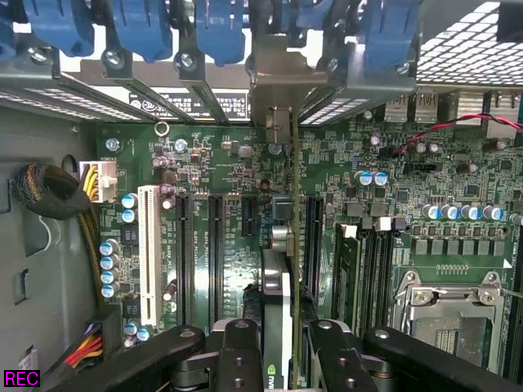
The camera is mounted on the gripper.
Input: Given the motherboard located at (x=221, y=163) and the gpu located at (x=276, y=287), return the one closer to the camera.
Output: The gpu.
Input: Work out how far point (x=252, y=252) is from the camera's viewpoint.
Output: About 20.8 cm.
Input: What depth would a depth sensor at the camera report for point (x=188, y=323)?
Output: About 21.1 cm.
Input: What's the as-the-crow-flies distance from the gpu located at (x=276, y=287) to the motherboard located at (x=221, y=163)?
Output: About 9.9 cm.
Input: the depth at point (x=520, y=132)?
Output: About 20.4 cm.
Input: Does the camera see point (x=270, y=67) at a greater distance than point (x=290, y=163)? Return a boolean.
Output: False
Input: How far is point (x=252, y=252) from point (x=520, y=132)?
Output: About 18.9 cm.
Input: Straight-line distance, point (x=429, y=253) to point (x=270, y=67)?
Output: About 17.5 cm.
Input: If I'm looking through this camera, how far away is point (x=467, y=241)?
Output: About 20.7 cm.
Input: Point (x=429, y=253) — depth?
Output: About 20.9 cm.
